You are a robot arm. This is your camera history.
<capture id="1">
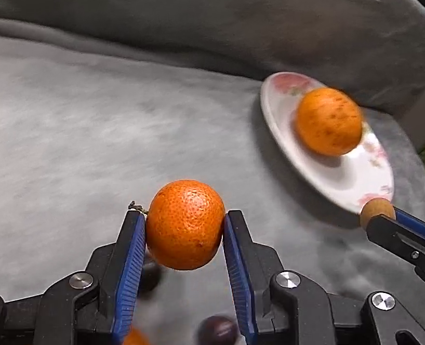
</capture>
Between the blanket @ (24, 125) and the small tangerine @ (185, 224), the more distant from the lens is the blanket.
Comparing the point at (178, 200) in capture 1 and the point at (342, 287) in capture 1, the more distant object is the point at (342, 287) in capture 1.
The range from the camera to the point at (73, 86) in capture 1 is 22.5 cm.
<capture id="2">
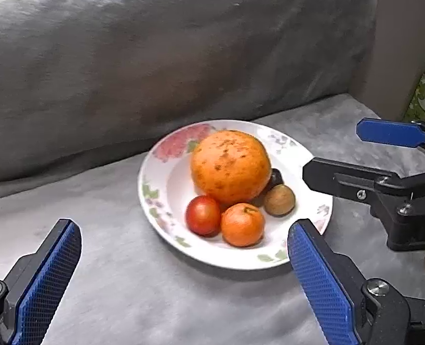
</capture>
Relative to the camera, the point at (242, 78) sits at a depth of 36.0 cm.
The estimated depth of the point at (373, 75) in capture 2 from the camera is 53.9 cm.
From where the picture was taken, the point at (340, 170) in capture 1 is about 32.8 cm away.
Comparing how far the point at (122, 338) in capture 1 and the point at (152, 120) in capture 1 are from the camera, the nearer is the point at (122, 338) in capture 1.
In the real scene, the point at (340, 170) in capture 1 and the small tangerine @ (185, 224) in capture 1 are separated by 26.0 cm, point to point.
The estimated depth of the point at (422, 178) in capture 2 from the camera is 12.8 cm.
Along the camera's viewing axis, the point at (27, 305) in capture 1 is 7.0 cm out.
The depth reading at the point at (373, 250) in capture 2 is 27.6 cm.
